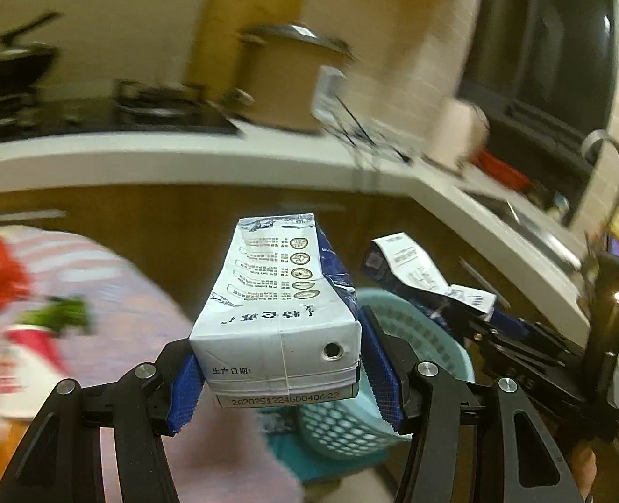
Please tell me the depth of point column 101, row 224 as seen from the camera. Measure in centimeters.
~34.7 centimeters
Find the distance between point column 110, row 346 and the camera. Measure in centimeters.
~20.2 centimeters
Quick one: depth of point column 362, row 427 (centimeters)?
~30.4 centimeters
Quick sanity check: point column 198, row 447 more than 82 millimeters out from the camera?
yes
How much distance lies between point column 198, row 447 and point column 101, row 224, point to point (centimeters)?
~34.8 centimeters
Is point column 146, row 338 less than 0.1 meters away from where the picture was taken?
no
